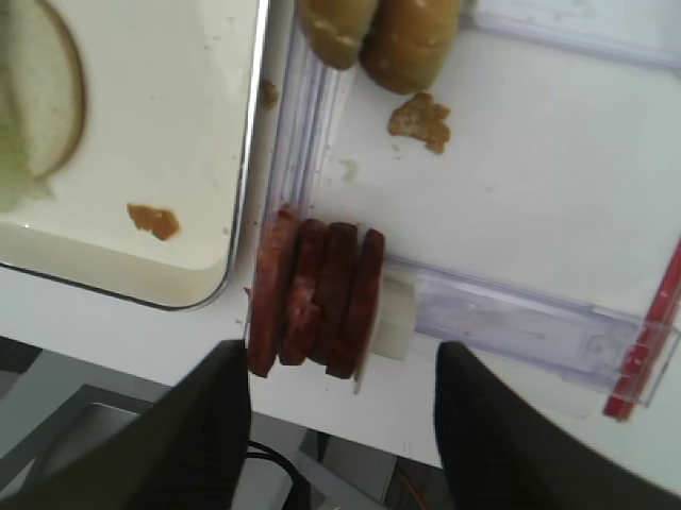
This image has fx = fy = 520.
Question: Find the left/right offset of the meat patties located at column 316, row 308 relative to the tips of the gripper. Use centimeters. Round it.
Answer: 1 centimeter to the left

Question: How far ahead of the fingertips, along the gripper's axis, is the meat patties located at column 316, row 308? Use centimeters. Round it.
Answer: 7 centimeters

